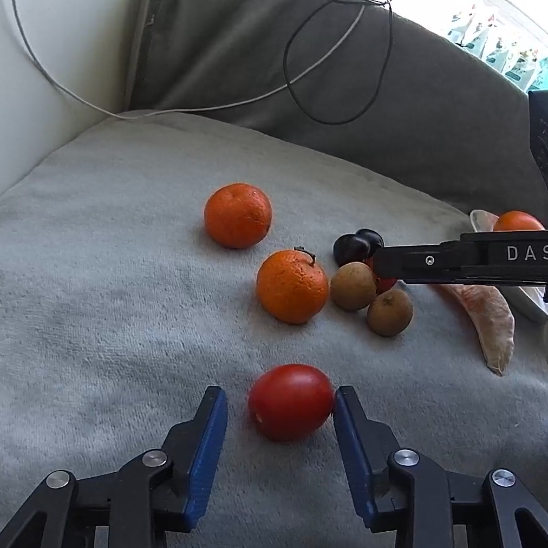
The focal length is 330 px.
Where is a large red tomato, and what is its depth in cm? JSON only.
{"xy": [290, 402], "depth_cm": 11.1}
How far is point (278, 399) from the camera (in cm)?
11.2
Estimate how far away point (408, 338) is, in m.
0.187
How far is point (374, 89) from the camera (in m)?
0.298
